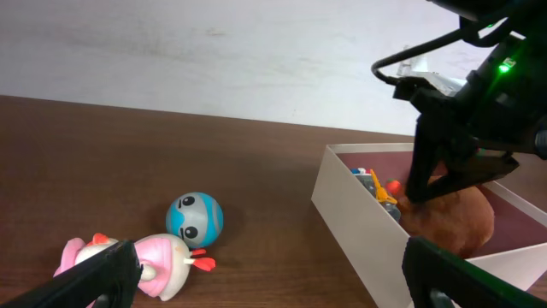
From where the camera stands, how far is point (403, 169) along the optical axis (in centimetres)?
40.9

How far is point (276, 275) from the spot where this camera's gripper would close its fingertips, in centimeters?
21.5

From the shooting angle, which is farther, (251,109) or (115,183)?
(251,109)

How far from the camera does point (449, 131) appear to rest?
20.4cm

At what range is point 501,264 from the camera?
9.32 inches

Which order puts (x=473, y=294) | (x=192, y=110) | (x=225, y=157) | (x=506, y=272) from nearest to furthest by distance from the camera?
(x=473, y=294), (x=506, y=272), (x=225, y=157), (x=192, y=110)

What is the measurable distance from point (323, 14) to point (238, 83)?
21.5 centimetres

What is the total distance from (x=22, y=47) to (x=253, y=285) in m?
0.602

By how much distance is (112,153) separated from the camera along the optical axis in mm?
433

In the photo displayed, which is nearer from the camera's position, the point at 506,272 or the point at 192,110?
the point at 506,272

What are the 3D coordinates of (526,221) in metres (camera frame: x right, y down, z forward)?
(0.266, 0.070, 0.289)

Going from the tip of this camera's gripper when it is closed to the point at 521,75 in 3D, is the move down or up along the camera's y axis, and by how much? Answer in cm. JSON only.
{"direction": "up", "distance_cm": 8.5}

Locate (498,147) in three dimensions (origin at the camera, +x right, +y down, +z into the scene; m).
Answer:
(0.156, -0.005, 0.191)

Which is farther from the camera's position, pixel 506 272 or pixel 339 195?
pixel 339 195

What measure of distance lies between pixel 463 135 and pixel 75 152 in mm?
490

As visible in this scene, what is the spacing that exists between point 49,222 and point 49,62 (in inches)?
15.12

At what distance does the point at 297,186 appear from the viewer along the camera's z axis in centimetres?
43.5

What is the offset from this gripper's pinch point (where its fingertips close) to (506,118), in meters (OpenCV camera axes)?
(0.162, -0.059, 0.095)

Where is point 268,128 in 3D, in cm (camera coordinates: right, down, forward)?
(-1.2, -5.6, 60.0)

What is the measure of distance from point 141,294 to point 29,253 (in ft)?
0.401

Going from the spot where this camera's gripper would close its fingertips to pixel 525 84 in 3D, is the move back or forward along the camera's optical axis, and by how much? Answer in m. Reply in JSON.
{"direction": "forward", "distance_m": 0.084}

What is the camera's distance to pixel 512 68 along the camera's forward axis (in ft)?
0.605

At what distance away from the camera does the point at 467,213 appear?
30.4 centimetres

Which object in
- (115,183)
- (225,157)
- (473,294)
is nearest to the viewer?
(473,294)

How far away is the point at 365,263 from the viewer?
0.293 m

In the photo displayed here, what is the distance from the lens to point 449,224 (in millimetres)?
303

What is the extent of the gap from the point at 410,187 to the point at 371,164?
0.120 meters
